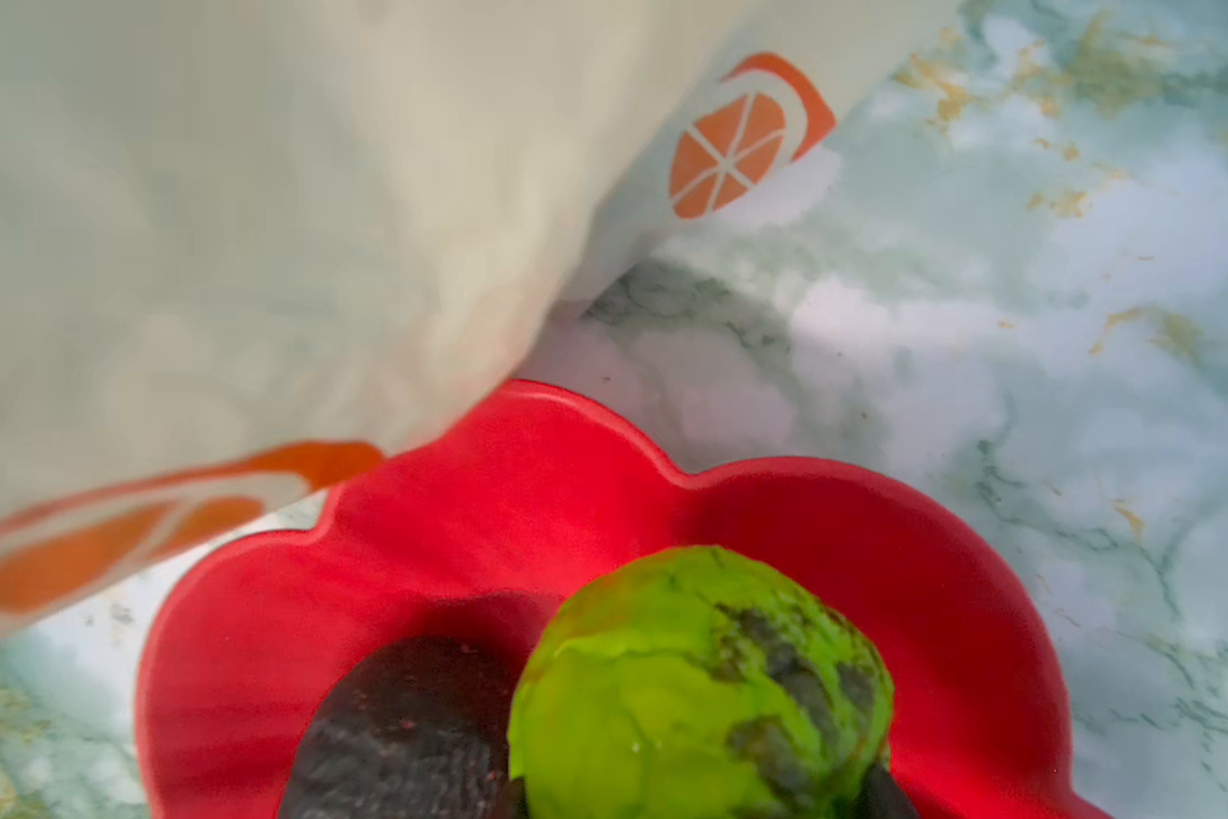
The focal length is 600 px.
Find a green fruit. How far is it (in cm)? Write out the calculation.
Position in the image: (702, 701)
Edges: (526, 782), (860, 782)
Size in pixels = 860 − 526 = 334 px
True size ≈ 4.4 cm
Distance from the camera = focal length × true size ÷ size in pixels = 600 × 4.4 ÷ 334 = 7.9 cm
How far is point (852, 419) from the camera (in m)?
0.158
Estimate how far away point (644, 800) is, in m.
0.072
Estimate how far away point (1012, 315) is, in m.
0.148
